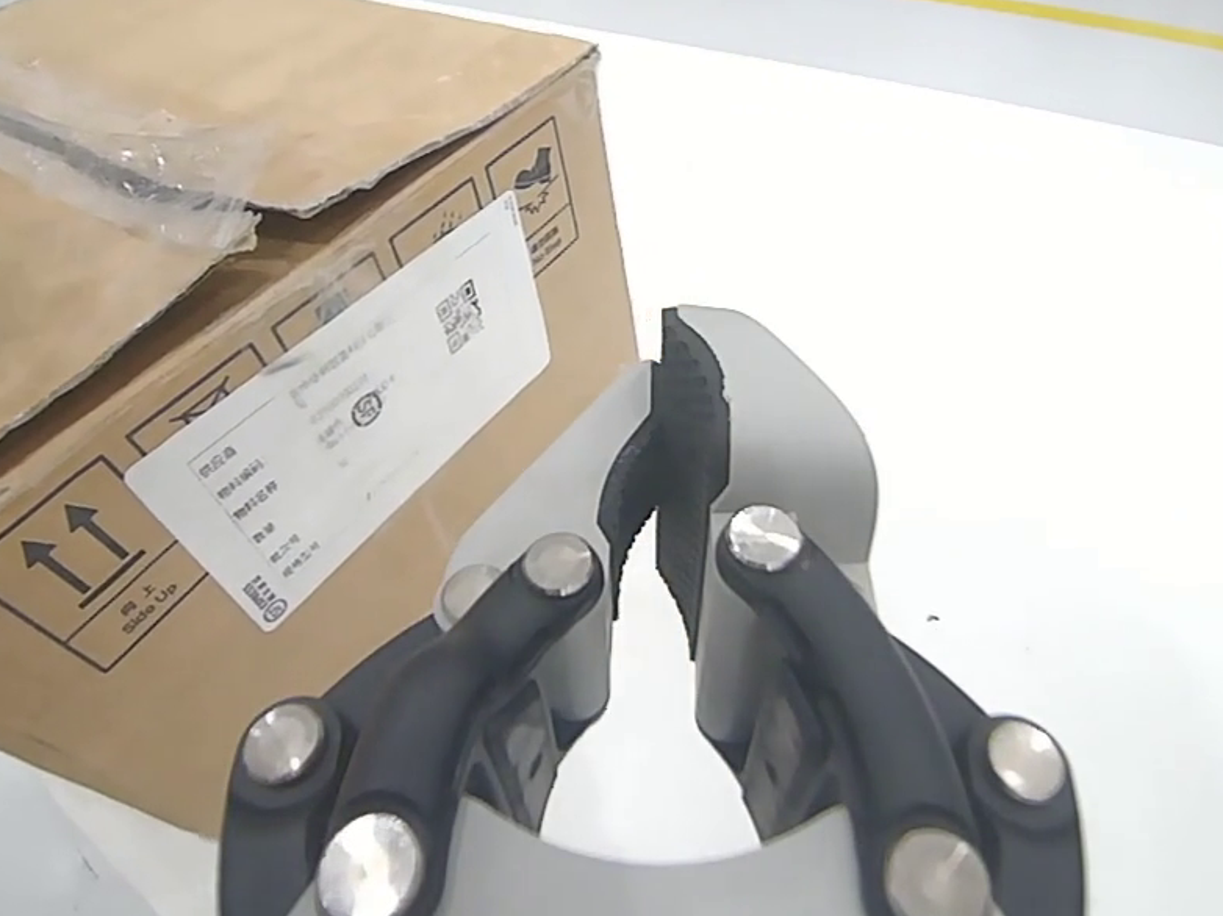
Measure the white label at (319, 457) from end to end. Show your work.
True size ≈ 12.7 cm
Endpoints: (192, 555), (537, 291)
Apparent size = √((537 - 192)² + (555 - 291)²) = 434 px
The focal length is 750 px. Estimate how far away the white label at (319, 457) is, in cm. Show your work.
Distance from the camera = focal length · true size / apparent size = 750 · 12.7 / 434 = 21.9 cm
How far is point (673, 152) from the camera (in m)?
0.500
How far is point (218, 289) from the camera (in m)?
0.176
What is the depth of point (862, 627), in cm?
7.8
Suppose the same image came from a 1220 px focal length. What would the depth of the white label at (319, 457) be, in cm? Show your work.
Distance from the camera = focal length · true size / apparent size = 1220 · 12.7 / 434 = 35.7 cm
